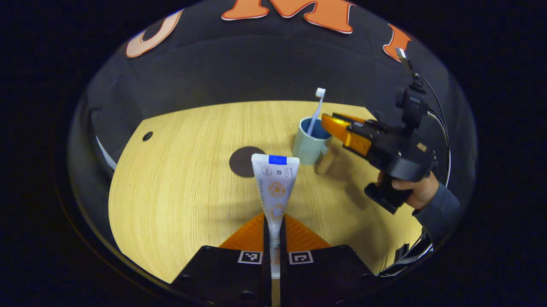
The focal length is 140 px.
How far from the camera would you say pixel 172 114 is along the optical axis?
0.44m

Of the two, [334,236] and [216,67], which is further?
[216,67]

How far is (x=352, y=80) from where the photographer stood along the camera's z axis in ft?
1.35

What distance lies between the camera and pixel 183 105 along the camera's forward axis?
17.43 inches

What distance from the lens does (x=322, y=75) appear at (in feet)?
1.31

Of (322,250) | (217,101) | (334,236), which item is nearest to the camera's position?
(322,250)

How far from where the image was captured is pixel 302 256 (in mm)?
60

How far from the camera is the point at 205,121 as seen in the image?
412 mm

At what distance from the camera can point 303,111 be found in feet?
1.54

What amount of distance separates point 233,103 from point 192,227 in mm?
488

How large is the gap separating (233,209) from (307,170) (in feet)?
0.64

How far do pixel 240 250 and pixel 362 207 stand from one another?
305 millimetres

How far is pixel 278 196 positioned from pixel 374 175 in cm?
33.5

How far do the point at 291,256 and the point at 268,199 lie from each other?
0.199 ft

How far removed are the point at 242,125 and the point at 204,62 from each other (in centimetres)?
30.4

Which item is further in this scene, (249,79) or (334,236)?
(249,79)

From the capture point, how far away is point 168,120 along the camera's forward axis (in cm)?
41.7

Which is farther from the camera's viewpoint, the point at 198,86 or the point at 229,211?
the point at 198,86

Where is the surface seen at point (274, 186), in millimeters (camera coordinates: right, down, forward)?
(1, 31, 119)

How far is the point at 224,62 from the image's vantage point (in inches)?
13.13

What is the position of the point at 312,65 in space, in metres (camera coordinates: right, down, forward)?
(0.136, -0.357, 0.365)

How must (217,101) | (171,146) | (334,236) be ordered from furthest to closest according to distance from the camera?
(217,101) > (171,146) > (334,236)

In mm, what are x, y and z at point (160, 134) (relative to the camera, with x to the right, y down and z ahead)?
(-409, -88, 366)
